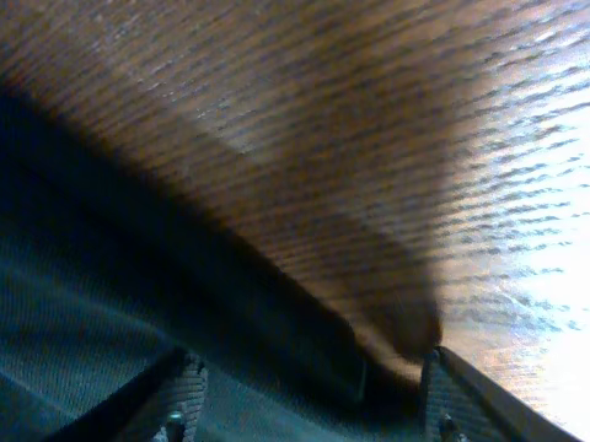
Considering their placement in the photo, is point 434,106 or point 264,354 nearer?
point 434,106

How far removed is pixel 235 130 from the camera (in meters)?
0.078

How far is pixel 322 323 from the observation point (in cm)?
9.7

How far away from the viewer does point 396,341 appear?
0.099 metres

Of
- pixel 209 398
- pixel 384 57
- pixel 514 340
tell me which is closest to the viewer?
pixel 384 57

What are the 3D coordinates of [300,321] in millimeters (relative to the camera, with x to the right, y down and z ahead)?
(1, 24, 95)

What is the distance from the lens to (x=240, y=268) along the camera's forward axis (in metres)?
0.093

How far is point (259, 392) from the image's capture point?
9.4cm

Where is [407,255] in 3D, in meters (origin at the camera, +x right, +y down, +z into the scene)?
(0.024, 0.007, 0.083)

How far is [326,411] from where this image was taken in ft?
0.314

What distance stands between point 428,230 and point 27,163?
3.46 inches

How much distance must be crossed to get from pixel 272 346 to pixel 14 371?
0.072 m

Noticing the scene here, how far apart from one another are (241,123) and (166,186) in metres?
0.025

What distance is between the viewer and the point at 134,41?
0.241 ft

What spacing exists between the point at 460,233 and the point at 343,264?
26mm

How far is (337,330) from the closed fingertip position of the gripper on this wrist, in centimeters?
1.1

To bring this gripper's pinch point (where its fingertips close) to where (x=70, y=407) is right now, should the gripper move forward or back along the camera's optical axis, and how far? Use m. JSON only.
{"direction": "forward", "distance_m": 0.018}

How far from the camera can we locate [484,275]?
0.265 ft

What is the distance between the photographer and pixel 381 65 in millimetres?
64

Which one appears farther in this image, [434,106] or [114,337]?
[114,337]

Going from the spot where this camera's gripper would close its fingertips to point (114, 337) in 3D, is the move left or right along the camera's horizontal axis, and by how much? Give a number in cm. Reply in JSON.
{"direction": "left", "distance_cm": 5.0}

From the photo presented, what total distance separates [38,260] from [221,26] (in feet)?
0.205

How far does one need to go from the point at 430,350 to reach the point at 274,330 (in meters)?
0.037

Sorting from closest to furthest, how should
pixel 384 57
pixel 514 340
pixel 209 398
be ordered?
1. pixel 384 57
2. pixel 514 340
3. pixel 209 398

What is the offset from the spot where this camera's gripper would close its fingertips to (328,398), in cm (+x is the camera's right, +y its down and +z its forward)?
(0.5, 0.8, 0.1)

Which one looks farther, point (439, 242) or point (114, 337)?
point (114, 337)

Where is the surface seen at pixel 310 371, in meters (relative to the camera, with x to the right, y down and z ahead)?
(0.004, 0.036, 0.094)
